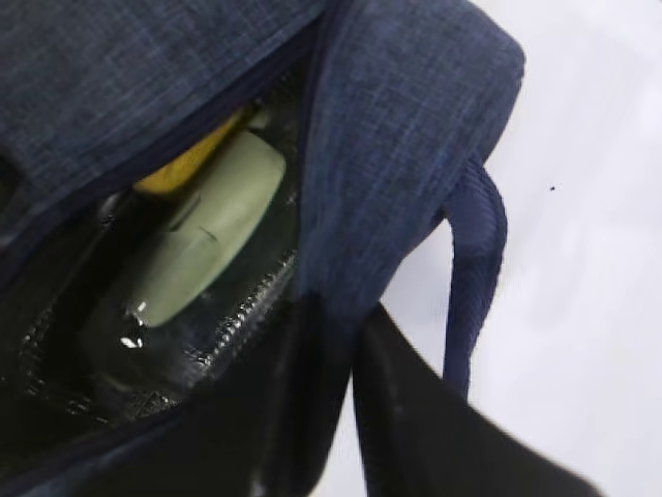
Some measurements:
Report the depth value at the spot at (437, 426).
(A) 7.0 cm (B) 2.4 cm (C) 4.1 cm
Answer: A
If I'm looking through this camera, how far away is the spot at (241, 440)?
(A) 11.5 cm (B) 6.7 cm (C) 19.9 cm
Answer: B
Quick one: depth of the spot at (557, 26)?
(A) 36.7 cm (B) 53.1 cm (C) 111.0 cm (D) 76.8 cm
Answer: A
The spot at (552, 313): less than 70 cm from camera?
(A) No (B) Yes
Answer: B
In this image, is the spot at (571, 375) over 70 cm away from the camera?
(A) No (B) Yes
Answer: A
